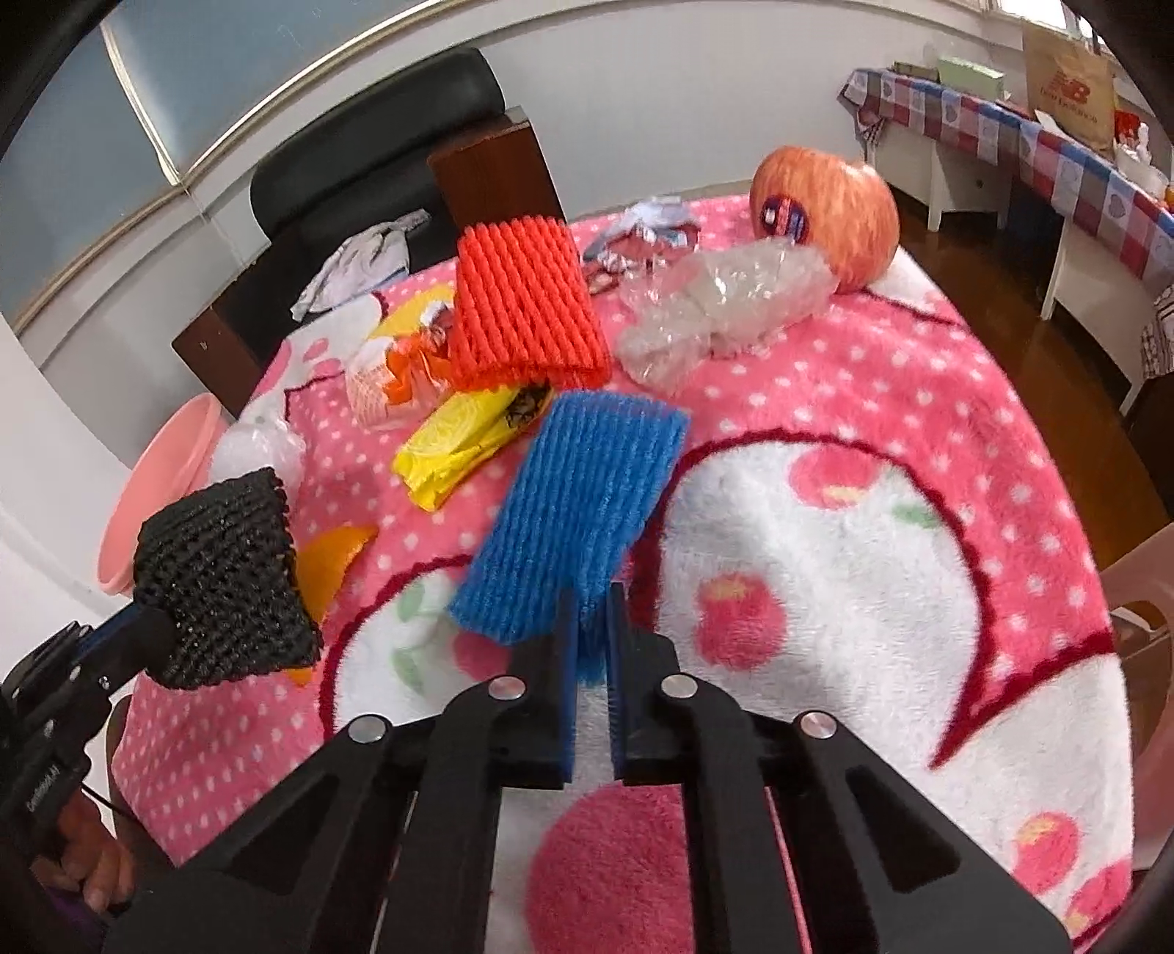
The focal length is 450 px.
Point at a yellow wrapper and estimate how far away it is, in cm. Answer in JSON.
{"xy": [458, 441], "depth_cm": 17.8}
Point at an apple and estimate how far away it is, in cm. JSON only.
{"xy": [828, 213], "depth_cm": 15.7}
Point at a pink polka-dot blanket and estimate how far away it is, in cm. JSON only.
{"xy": [916, 409], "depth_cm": 14.4}
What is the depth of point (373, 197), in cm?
94.2
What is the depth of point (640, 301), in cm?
22.0
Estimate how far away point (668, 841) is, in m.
0.09
